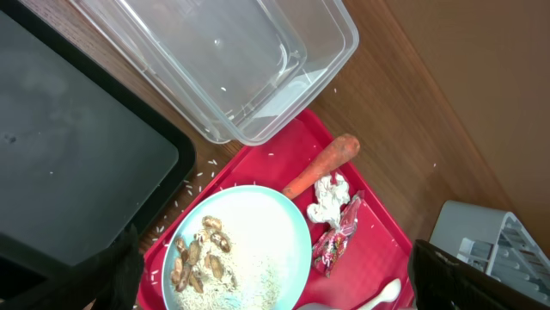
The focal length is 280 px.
Estimate the left/right move needed to align the gripper with the white spoon seen at column 388, row 295. A rough figure will do. Reply in plain English.
Answer: For the white spoon seen at column 388, row 295: 7 in to the right.
Estimate the left/right move needed to align the gripper with the carrot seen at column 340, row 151. A rough figure will do. Reply in plain English.
Answer: For the carrot: 3 in to the right.
Estimate the left/right move needed to align the gripper with the white tissue. A rough figure will do. Reply in plain English.
Answer: For the white tissue: 3 in to the right.
